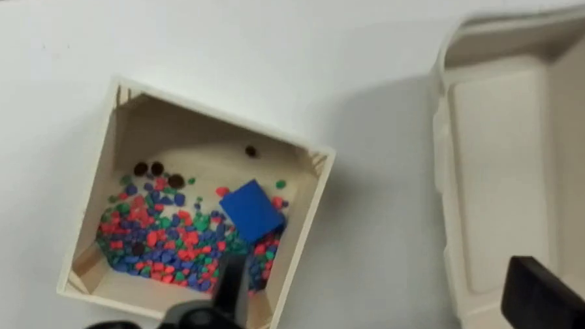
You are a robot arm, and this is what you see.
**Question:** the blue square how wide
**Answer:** 29mm

